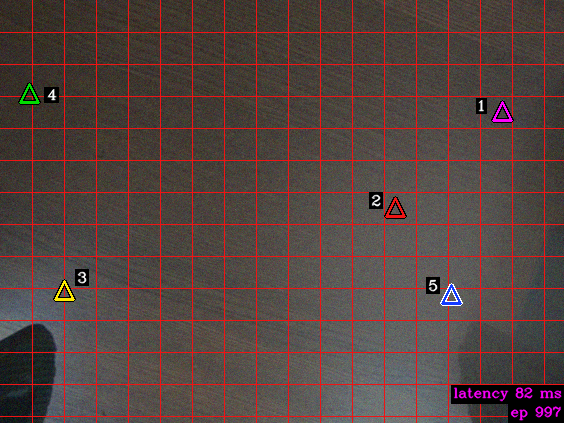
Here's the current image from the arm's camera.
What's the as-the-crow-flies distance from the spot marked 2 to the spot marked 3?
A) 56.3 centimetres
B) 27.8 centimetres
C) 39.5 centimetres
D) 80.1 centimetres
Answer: B)
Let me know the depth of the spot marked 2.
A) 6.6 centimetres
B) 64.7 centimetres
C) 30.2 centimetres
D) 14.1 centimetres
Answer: C)
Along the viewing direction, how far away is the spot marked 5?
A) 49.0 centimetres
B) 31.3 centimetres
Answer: B)
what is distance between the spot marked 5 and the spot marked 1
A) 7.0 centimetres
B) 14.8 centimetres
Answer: B)
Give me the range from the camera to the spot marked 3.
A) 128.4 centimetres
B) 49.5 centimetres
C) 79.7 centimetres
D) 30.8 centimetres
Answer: D)
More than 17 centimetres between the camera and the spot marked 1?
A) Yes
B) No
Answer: A)
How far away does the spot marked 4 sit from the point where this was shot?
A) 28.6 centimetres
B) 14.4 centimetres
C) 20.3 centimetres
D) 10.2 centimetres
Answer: A)
